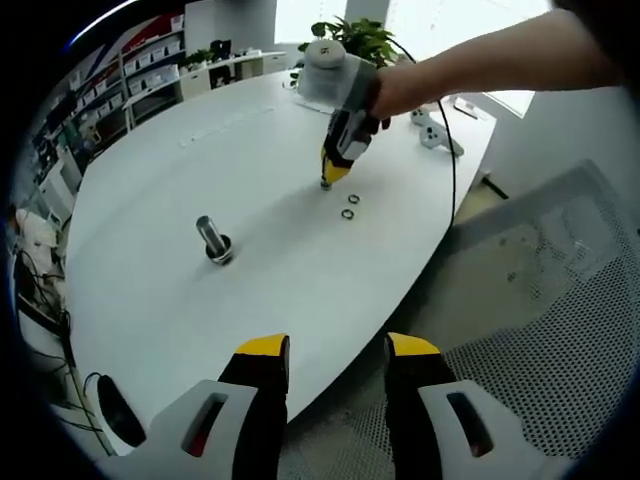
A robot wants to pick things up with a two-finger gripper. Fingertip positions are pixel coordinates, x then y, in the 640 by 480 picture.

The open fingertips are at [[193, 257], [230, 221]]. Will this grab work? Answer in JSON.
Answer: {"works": true}

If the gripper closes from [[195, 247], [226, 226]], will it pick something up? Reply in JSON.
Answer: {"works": true}

